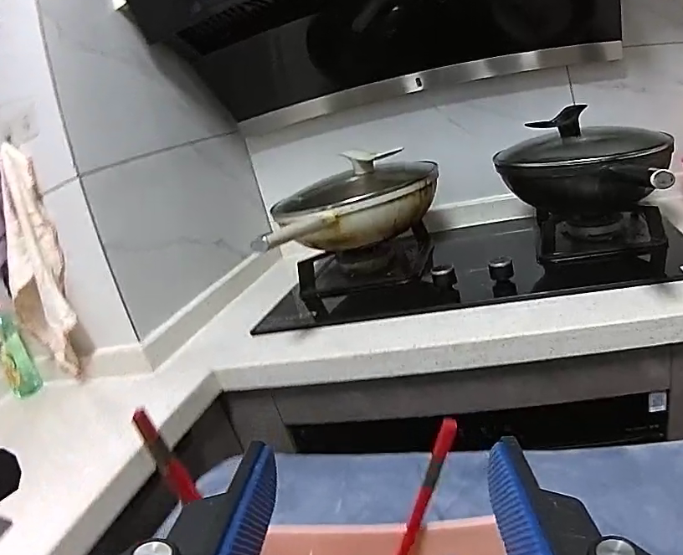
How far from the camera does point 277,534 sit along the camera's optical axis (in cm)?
30.2

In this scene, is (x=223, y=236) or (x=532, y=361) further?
(x=223, y=236)

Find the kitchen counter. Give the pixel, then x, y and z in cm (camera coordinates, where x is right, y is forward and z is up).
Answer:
[630, 308], at (37.8, 60.5, -3.4)

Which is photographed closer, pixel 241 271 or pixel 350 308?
pixel 350 308

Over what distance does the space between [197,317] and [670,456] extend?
0.840m

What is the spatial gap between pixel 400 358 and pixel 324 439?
21.4cm

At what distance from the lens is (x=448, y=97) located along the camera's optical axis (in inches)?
43.59

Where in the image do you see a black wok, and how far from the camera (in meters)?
(584, 170), 0.701 meters

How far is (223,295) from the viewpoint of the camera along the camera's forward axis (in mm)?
1086

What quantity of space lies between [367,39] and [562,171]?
1.663ft

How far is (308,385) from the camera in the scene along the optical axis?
764 millimetres

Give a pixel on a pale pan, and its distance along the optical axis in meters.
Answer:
(354,212), 0.850 meters

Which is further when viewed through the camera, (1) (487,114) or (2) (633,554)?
(1) (487,114)

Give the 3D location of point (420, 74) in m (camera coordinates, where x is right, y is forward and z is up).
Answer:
(0.161, 1.039, 0.436)

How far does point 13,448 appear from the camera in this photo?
713 mm

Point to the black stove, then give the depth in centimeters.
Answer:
[488,274], 83.7 centimeters

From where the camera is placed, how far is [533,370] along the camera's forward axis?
649 mm

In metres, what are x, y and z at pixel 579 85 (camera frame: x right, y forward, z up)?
(0.513, 1.006, 0.436)

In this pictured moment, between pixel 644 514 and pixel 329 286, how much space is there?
0.687m

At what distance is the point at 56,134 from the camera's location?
2.457 feet

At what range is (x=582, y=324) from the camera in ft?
1.983
